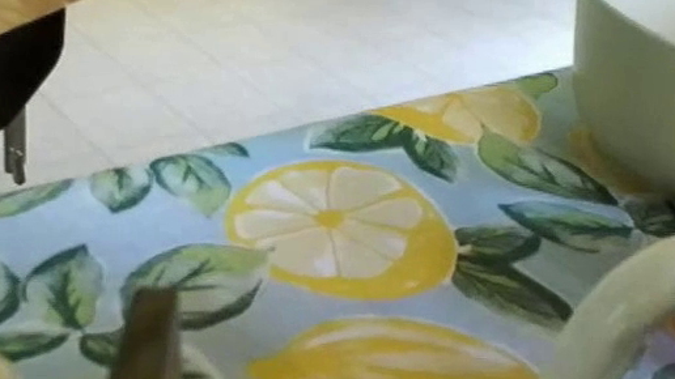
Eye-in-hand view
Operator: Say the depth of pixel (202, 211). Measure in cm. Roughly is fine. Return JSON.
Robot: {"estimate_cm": 30}
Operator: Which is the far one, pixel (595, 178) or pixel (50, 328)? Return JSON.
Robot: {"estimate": "pixel (595, 178)"}
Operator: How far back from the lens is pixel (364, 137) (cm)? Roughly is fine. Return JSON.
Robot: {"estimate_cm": 36}
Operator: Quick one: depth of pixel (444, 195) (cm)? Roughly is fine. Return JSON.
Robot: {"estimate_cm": 34}
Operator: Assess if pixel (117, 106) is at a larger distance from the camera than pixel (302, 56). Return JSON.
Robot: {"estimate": false}
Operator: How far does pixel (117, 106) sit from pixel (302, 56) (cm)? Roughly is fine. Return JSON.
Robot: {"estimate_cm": 57}
